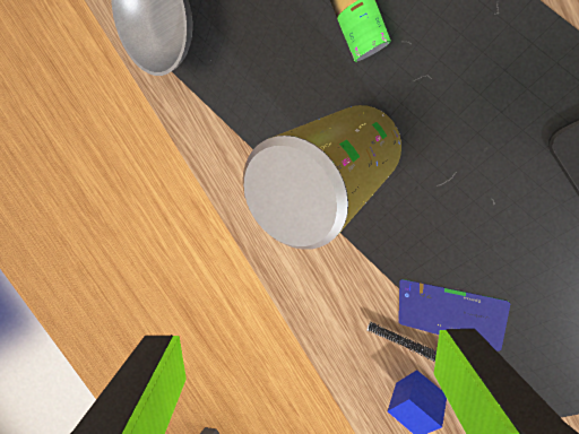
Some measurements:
**How far do you reckon the card located at column 452, row 311 is from the bolt located at column 403, row 340?**
5.8cm

**What distance is the card located at column 452, row 311 from the camera at?**
28.5cm

**Between the can located at column 320, row 174 and the block located at column 417, row 404, which is at greater depth?**
The block

